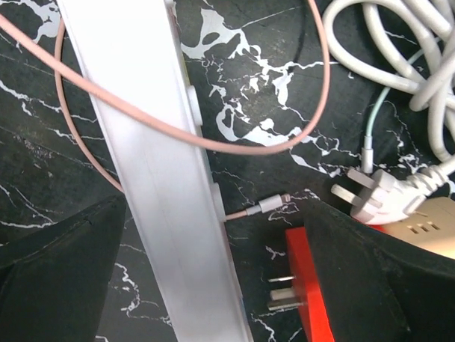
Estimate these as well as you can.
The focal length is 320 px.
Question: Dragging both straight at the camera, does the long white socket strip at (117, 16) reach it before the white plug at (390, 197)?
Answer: Yes

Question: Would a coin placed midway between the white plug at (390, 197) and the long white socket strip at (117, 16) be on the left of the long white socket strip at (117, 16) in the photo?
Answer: No

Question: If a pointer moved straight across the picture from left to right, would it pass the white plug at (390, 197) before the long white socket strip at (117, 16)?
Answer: No

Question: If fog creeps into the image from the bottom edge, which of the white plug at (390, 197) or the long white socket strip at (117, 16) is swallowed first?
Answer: The white plug

